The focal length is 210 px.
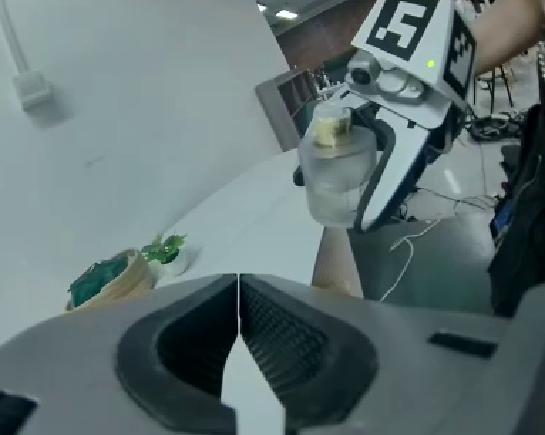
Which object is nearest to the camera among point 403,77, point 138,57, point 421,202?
point 403,77

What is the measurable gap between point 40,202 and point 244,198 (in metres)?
0.592

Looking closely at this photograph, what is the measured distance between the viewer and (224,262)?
0.454 metres

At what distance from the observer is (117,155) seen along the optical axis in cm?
53.5

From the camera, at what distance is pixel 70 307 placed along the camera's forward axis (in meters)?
0.354

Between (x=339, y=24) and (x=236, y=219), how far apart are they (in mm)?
5497

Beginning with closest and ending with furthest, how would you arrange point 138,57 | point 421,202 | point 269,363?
point 269,363
point 138,57
point 421,202

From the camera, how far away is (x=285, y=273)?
0.370 metres

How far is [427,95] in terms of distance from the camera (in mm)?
136

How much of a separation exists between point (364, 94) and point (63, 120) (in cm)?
71.5

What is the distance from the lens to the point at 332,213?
0.629 feet

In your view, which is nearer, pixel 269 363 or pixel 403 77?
pixel 269 363

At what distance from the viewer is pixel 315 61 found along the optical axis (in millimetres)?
4038

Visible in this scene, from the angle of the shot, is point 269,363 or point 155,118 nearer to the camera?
point 269,363

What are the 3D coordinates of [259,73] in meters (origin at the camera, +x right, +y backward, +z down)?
(-0.061, -1.277, -1.001)

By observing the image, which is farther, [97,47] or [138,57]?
[138,57]

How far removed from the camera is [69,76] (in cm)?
36.6

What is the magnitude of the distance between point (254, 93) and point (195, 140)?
64.6cm

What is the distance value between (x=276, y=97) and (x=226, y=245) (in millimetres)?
1095

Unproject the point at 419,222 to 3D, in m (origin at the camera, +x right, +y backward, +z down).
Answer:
(0.918, -1.281, 0.066)

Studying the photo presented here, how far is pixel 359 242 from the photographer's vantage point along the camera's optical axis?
1361mm

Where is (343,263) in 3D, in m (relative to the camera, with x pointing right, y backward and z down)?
(0.247, -0.764, 0.164)

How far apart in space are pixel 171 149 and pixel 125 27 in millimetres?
539
